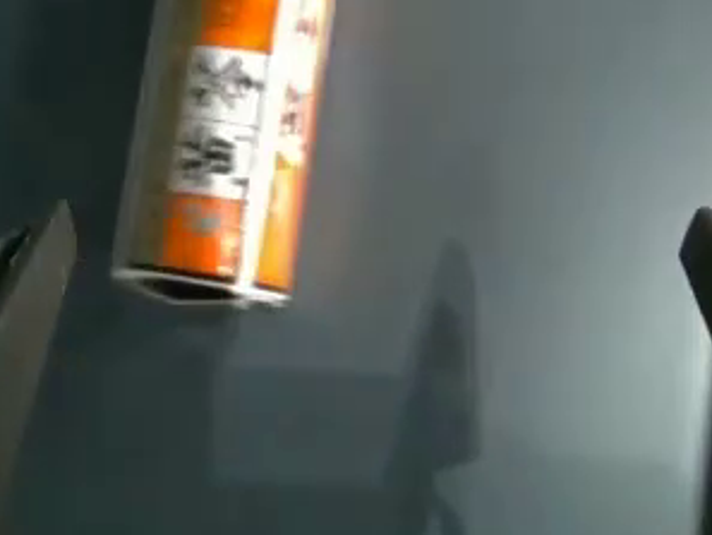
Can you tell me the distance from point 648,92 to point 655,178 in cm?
2.4

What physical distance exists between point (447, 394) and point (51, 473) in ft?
0.384

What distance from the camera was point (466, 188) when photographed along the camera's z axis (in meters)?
0.217

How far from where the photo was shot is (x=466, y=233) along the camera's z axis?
0.709ft

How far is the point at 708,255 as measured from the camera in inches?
4.74

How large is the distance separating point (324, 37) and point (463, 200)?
0.206ft

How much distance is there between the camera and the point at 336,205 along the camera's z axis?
22.2cm

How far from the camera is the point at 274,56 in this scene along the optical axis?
192 millimetres

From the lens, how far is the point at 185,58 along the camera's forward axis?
191mm

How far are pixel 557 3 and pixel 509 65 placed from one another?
2.2 centimetres

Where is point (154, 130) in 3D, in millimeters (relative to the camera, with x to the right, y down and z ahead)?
(-50, -34, 192)

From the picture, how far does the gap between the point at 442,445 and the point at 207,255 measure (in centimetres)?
8.1

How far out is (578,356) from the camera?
8.40 inches

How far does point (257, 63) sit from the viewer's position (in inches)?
7.50

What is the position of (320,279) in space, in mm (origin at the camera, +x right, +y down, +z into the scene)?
(-11, 3, 220)

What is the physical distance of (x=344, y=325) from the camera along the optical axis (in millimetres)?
217

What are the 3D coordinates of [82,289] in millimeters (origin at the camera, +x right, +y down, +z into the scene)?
(-82, 6, 228)
